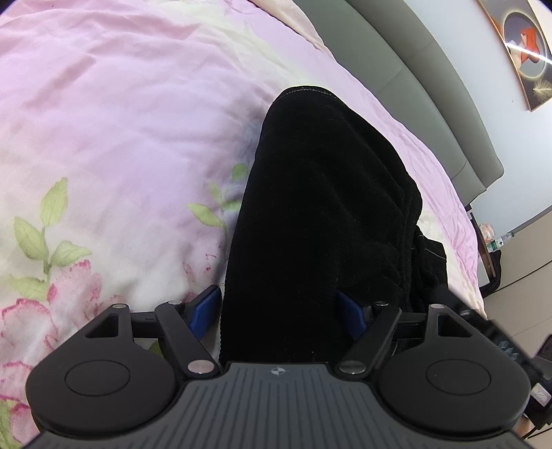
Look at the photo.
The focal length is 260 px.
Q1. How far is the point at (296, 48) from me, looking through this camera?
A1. 20.6 in

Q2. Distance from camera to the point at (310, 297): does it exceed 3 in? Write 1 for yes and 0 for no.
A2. 1

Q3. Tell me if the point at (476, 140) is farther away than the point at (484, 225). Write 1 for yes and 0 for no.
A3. 0

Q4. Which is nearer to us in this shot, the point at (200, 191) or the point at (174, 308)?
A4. the point at (174, 308)

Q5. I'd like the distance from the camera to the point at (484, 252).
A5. 51.6 in

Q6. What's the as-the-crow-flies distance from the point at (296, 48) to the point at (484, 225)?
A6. 67.6 in

